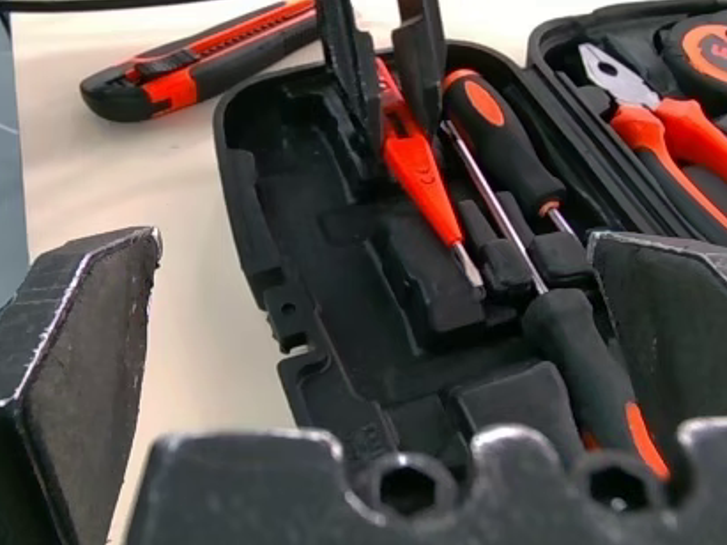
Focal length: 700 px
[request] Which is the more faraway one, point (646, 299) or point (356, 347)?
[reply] Looks like point (356, 347).
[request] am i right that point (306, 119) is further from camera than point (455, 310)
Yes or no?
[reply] yes
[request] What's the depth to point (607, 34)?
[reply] Its depth is about 330 millimetres.
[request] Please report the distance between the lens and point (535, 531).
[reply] It's roughly 48 millimetres from the lens.
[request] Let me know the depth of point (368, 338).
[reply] It's roughly 241 millimetres from the lens.
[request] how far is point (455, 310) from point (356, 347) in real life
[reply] 35 millimetres
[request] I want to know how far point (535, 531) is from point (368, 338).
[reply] 193 millimetres or so.
